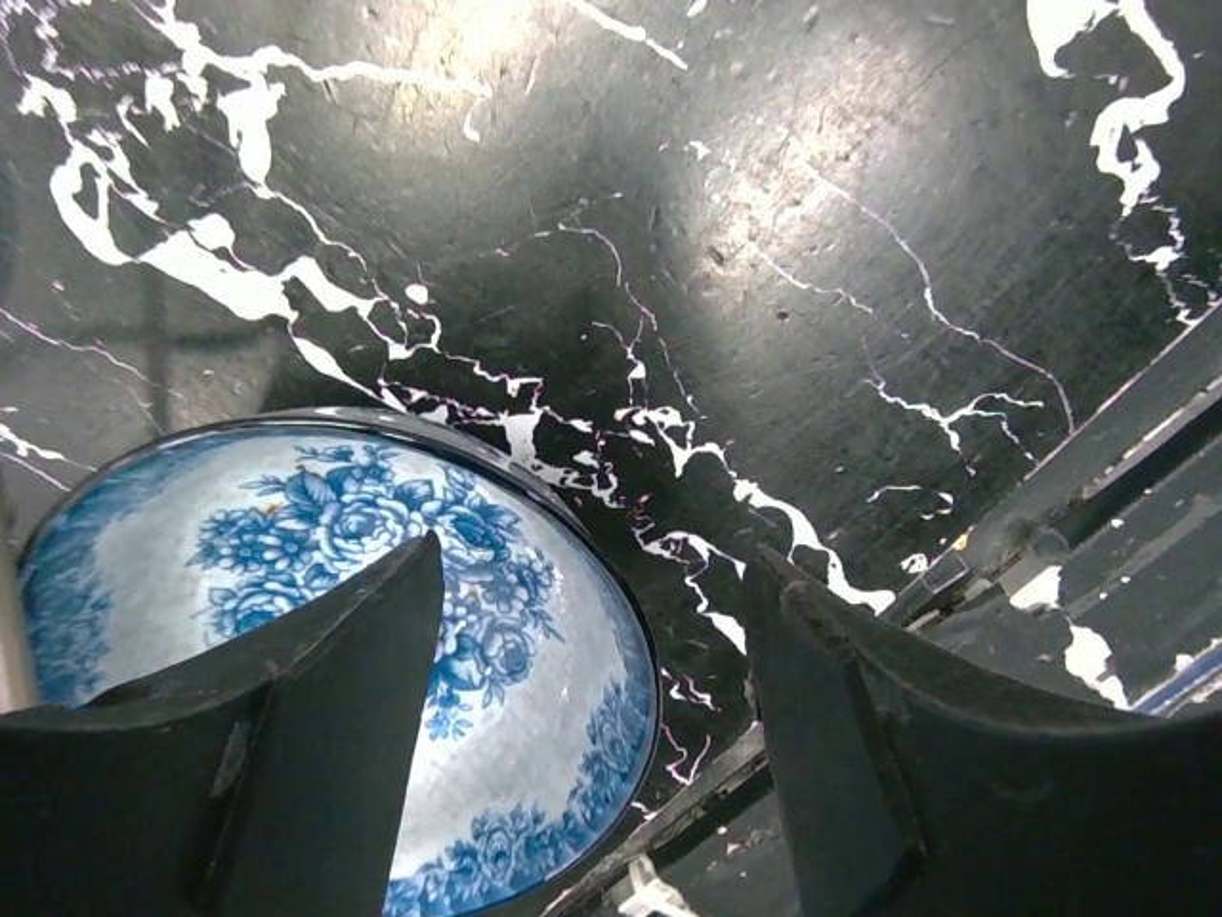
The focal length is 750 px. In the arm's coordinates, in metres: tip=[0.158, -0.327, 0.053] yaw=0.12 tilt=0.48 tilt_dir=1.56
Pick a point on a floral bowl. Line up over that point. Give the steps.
Floral bowl: at (214, 530)
Spot straight below the gripper: (580, 484)
Error right in the image ≈ -0.078 m
Error up in the image ≈ 0.001 m
Image right, in the arm's axes = (cos(yaw), sin(yaw)) = (cos(0.12), sin(0.12)) = (0.993, 0.120)
Image up, in the arm's axes = (-sin(yaw), cos(yaw)) = (-0.120, 0.993)
Move = error right × image right + error up × image up = -0.078 × (0.993, 0.120) + 0.001 × (-0.120, 0.993) = (-0.078, -0.008) m
Goal = tip + move = (0.158, -0.327) + (-0.078, -0.008) = (0.080, -0.335) m
Length of the move = √((-0.078)² + (-0.008)²) = 0.078 m
Already lined up (within 0.02 m)? 0.078 ≥ 0.02, so no
